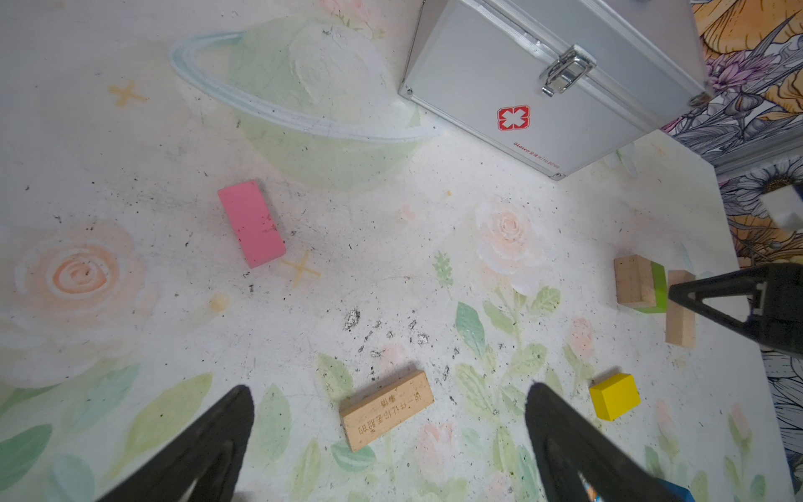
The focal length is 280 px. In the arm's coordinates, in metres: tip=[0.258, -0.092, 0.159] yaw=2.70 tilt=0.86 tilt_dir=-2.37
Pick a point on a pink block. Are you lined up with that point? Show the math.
Pink block: pixel (260, 241)
Going straight down, the gripper lands at: (319, 369)
Error right in the picture ≈ -0.053 m
Error up in the picture ≈ 0.089 m
Picture right, in the arm's axes = (cos(yaw), sin(yaw)) = (cos(2.70), sin(2.70)) = (-0.904, 0.427)
Picture up, in the arm's axes = (-sin(yaw), cos(yaw)) = (-0.427, -0.904)
Move = error right × picture right + error up × picture up = -0.053 × (-0.904, 0.427) + 0.089 × (-0.427, -0.904) = (0.010, -0.103) m
Target = tip + move = (0.258, -0.092) + (0.010, -0.103) = (0.268, -0.195) m
Distance to move = √(0.010² + (-0.103)²) = 0.103 m
Lined up (within 0.02 m)? 0.103 ≥ 0.02, so no
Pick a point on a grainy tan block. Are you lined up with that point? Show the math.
Grainy tan block: pixel (383, 410)
Going straight down, the gripper lands at: (319, 369)
Error right in the picture ≈ 0.049 m
Error up in the picture ≈ -0.029 m
Picture right, in the arm's axes = (cos(yaw), sin(yaw)) = (cos(2.70), sin(2.70)) = (-0.904, 0.427)
Picture up, in the arm's axes = (-sin(yaw), cos(yaw)) = (-0.427, -0.904)
Move = error right × picture right + error up × picture up = 0.049 × (-0.904, 0.427) + (-0.029) × (-0.427, -0.904) = (-0.032, 0.047) m
Target = tip + move = (0.258, -0.092) + (-0.032, 0.047) = (0.226, -0.045) m
Distance to move = √((-0.032)² + 0.047²) = 0.057 m
Lined up (within 0.02 m)? 0.057 ≥ 0.02, so no
